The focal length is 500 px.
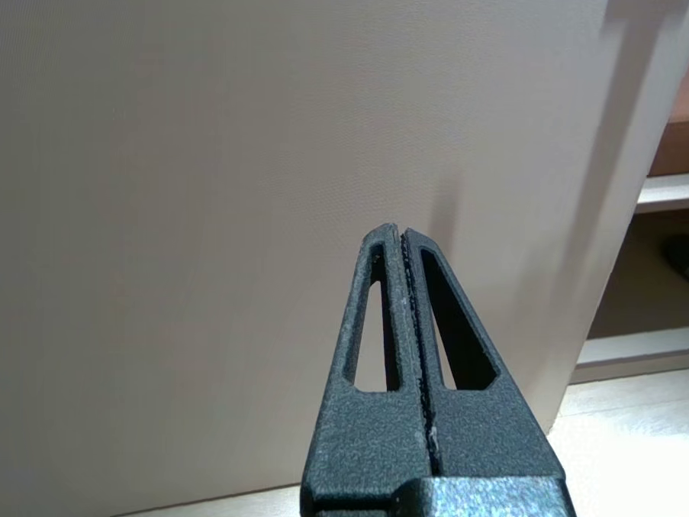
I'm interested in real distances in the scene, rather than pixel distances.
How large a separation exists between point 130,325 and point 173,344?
5.4 cm

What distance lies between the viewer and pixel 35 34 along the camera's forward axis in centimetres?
36.7

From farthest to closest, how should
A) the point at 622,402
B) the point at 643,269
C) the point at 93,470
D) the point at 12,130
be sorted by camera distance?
the point at 643,269 → the point at 622,402 → the point at 93,470 → the point at 12,130

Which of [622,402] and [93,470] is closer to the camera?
[93,470]

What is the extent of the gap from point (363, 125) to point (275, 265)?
6.99 inches

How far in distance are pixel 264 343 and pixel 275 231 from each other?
0.17 m

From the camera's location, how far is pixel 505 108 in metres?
0.46

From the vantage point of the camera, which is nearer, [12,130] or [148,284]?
[12,130]

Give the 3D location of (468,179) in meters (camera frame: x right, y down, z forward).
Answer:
(0.125, -0.079, 0.499)

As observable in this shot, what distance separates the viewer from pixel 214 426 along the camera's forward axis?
698mm

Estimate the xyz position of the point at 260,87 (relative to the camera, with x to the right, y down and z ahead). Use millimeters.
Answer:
(-69, -141, 413)

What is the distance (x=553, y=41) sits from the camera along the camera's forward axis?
0.42 m

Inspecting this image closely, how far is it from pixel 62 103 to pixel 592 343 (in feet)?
3.06

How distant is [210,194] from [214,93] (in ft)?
0.32

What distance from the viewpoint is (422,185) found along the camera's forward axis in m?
0.50

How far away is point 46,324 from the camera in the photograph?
541mm

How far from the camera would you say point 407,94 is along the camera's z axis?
0.43 metres

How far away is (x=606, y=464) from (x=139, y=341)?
2.521ft

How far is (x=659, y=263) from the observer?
1085mm

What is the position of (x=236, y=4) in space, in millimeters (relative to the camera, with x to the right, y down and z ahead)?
(-80, -189, 372)

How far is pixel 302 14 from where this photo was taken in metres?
0.38

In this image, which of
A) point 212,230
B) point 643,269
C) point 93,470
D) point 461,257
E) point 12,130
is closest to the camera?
point 12,130
